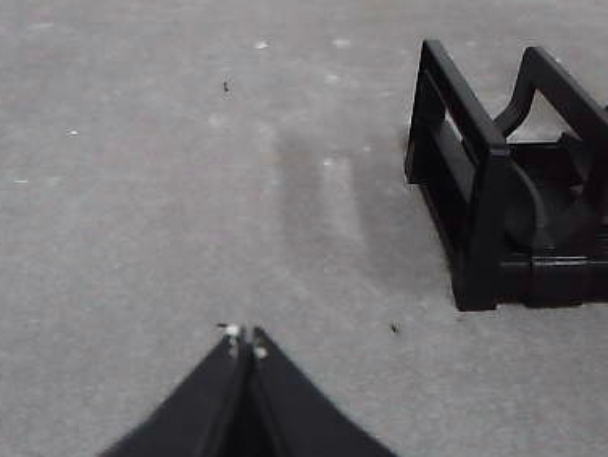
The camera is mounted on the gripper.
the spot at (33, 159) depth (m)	0.41
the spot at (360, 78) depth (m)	0.52
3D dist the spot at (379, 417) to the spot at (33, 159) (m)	0.26
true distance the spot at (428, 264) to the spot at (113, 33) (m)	0.37
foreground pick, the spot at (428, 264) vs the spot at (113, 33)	spot at (428, 264)
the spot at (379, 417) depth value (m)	0.27
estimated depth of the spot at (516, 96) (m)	0.39
